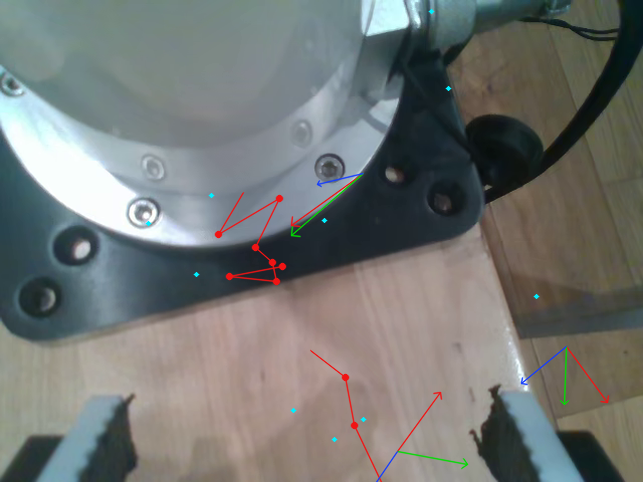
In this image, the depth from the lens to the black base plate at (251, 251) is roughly 0.169 metres.
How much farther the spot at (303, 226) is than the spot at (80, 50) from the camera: 0.094 metres.
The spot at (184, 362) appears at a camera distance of 0.180 metres.
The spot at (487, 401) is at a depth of 0.184 metres.
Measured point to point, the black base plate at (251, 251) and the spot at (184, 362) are 0.040 metres apart.
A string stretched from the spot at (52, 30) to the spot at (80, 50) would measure 0.005 metres.
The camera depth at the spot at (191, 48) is 0.078 metres.
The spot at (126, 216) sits 0.167 metres from the camera.
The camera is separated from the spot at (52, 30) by 0.072 metres.
